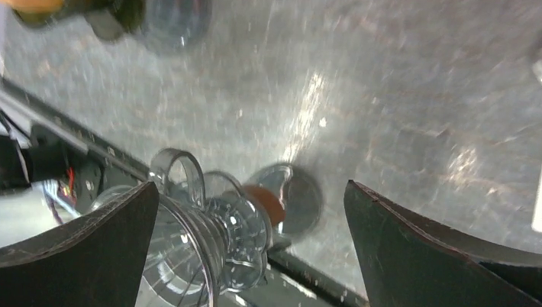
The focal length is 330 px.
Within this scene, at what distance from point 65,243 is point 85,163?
49.4 cm

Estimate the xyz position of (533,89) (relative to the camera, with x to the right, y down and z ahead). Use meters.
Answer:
(0.207, -0.050, 0.267)

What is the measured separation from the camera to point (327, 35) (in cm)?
33.1

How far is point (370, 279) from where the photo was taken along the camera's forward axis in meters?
0.12

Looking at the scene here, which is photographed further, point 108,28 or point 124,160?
point 124,160

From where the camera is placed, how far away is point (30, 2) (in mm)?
231

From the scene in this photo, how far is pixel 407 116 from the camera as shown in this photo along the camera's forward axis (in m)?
0.31

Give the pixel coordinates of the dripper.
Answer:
(184, 256)

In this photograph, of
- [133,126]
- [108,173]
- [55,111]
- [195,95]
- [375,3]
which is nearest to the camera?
[375,3]

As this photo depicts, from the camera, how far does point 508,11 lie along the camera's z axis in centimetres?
26.8

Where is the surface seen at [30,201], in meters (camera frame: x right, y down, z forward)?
(-0.463, 0.093, 0.606)

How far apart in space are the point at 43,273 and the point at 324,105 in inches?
11.87

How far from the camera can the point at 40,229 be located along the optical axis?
0.60 m

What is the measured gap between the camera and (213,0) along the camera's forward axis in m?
0.38

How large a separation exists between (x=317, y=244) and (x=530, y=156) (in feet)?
0.68

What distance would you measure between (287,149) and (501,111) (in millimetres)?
194

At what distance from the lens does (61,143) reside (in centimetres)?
52.9

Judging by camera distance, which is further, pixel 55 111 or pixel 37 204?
pixel 37 204
